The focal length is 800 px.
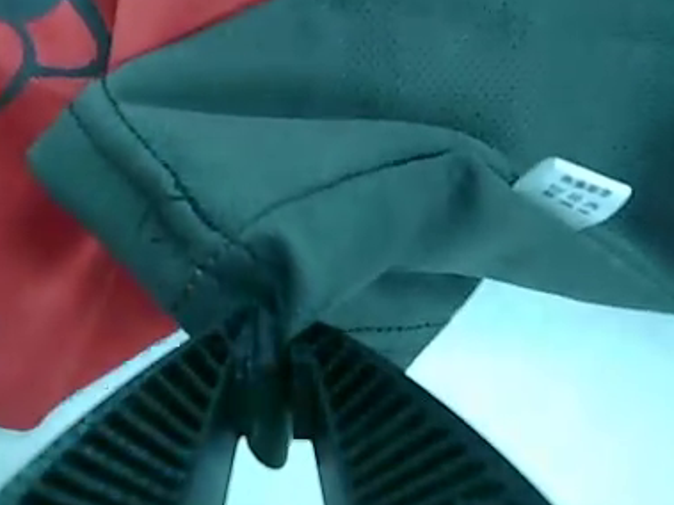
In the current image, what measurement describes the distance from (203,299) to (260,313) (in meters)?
0.014

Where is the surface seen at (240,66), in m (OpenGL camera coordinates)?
(-0.018, 0.035, -0.149)

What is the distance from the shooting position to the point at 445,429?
0.330ft

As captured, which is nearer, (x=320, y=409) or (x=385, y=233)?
(x=320, y=409)

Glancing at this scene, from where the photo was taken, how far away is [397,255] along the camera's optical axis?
0.497 ft

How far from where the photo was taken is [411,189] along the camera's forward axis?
0.151 metres

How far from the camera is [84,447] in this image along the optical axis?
0.096 m

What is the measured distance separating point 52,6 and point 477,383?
0.421 ft

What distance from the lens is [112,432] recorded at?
0.099 metres

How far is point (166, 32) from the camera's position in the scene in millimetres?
149

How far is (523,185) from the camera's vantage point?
0.164 metres

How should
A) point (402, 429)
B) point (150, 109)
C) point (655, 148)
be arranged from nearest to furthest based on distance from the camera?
point (402, 429) < point (150, 109) < point (655, 148)

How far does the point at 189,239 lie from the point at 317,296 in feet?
0.081

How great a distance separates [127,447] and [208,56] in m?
0.079

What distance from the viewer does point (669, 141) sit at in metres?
0.168

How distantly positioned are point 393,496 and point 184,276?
6.7 centimetres

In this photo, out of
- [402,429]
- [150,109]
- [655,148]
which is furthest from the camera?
[655,148]

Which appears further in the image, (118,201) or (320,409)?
(118,201)

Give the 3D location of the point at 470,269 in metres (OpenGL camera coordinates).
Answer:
(0.027, -0.003, -0.163)

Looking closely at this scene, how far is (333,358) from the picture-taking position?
119 mm

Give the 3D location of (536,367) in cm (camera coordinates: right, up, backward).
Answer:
(4.7, -2.7, -19.3)

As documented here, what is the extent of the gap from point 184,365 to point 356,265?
0.136 feet

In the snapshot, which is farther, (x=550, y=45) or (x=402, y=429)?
(x=550, y=45)
